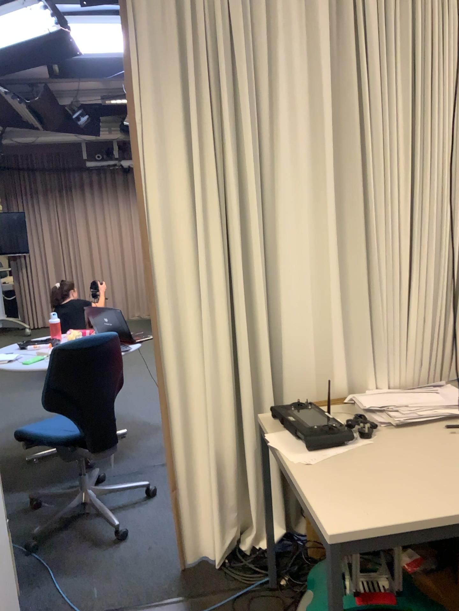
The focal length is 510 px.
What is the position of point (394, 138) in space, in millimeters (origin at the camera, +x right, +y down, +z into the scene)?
(663, -669, 2074)

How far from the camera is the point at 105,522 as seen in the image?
8.22 feet

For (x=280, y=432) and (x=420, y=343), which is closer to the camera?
(x=280, y=432)

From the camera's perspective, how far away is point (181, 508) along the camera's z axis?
7.21 ft

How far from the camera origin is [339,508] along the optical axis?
1.30m

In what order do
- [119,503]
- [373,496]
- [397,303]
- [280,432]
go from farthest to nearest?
1. [119,503]
2. [397,303]
3. [280,432]
4. [373,496]

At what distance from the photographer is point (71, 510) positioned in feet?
8.88

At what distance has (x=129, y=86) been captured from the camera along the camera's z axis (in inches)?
74.4

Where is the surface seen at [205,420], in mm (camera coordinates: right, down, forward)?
(-104, 487, 2145)

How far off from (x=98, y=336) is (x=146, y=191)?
2.79ft

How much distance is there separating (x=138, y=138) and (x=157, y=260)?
1.53 ft

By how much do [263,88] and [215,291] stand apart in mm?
817

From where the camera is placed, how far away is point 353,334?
7.38 ft

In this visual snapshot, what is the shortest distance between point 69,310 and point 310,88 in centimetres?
229

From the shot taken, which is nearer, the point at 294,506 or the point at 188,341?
the point at 188,341

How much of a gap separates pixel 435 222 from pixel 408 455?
1.05m

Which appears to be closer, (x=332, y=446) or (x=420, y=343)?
(x=332, y=446)

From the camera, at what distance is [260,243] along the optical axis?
2100 mm

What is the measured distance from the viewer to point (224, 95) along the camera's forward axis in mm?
1967

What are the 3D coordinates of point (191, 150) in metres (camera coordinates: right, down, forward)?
(-0.15, -0.59, 1.98)

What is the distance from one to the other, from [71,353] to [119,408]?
1.98m

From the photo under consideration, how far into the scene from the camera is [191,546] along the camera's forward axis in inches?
88.3

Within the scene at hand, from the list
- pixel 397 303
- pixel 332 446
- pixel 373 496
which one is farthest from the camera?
pixel 397 303
